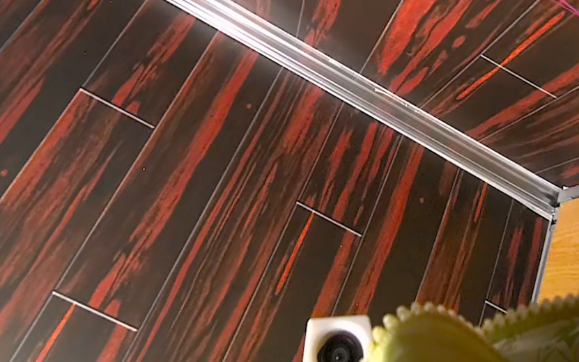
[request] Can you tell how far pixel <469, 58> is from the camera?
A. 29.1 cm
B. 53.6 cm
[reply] B. 53.6 cm
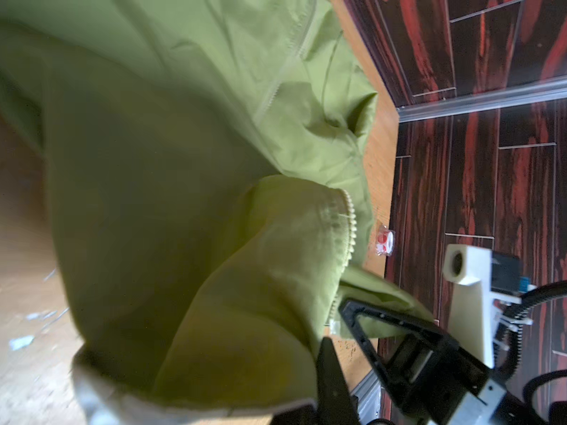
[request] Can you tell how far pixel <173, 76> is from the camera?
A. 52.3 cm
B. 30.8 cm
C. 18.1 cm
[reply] C. 18.1 cm
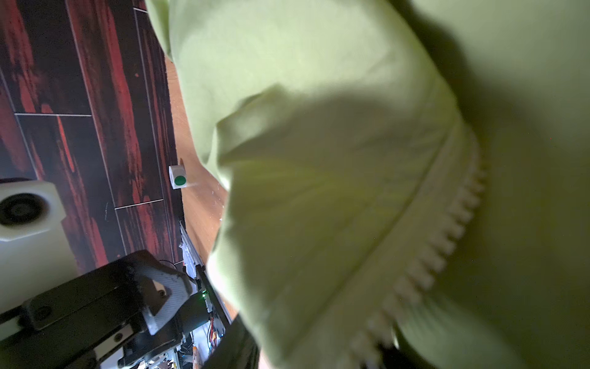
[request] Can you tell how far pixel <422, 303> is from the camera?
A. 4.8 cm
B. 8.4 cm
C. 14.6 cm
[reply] B. 8.4 cm
